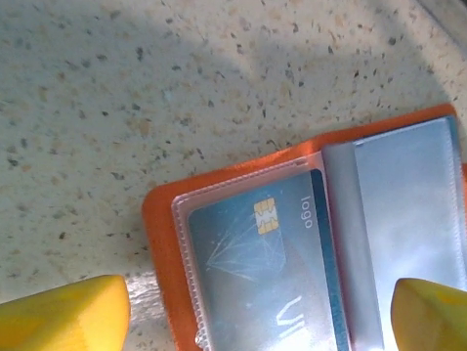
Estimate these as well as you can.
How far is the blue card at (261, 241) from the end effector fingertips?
The fingertips are 3.6 centimetres from the blue card at (261, 241).
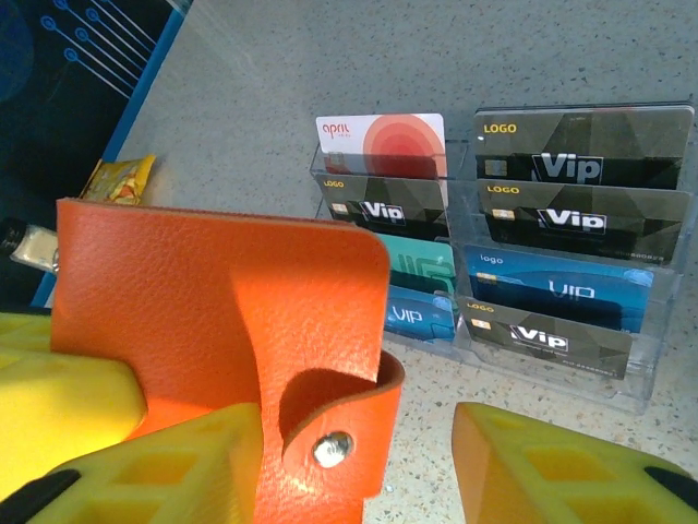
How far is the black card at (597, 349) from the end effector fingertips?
The fingertips are 17.4 centimetres from the black card at (597, 349).
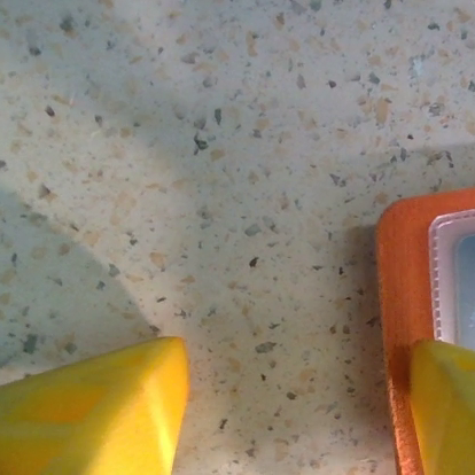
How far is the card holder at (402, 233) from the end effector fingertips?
The fingertips are 3.5 centimetres from the card holder at (402, 233).
